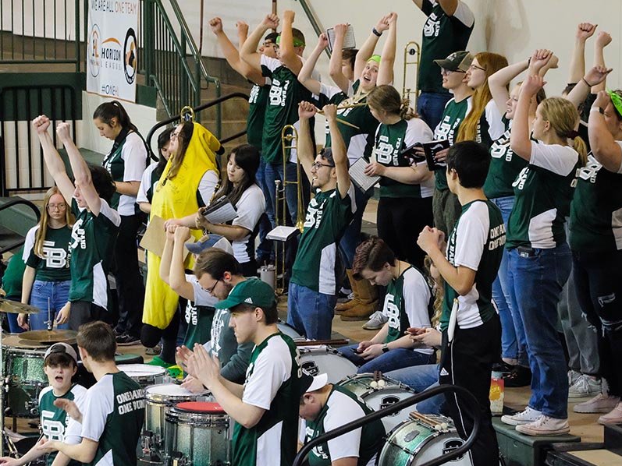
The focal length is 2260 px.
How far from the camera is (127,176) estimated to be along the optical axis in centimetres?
2010

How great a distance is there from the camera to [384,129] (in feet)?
56.1

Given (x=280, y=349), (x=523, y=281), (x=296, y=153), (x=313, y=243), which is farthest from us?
(x=296, y=153)

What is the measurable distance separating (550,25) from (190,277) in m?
5.79

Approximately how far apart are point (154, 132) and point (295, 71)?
4974mm

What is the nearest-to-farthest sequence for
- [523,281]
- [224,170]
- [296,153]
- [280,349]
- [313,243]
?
[280,349] < [523,281] < [313,243] < [296,153] < [224,170]

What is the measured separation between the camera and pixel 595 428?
13109 mm

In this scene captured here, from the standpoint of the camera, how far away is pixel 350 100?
1877cm

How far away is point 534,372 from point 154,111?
594 inches

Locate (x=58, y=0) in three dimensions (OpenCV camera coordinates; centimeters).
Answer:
(-400, -369, 3570)

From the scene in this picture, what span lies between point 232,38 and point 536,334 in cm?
1867

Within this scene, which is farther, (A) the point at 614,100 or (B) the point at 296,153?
(B) the point at 296,153

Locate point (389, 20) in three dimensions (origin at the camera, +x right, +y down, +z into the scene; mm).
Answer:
(647, -1746, 18534)

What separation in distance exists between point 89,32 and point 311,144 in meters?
11.7

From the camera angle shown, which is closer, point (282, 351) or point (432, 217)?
point (282, 351)

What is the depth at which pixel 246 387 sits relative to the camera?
10967mm

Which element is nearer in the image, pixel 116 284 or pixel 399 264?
pixel 399 264

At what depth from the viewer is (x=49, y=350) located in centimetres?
1415

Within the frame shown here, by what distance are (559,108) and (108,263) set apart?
18.9 feet

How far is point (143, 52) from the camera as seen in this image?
28491mm

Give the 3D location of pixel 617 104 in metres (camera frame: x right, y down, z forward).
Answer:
(1.74, -0.73, 12.81)

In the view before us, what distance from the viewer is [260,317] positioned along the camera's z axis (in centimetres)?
1112

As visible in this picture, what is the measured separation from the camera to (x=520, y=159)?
551 inches
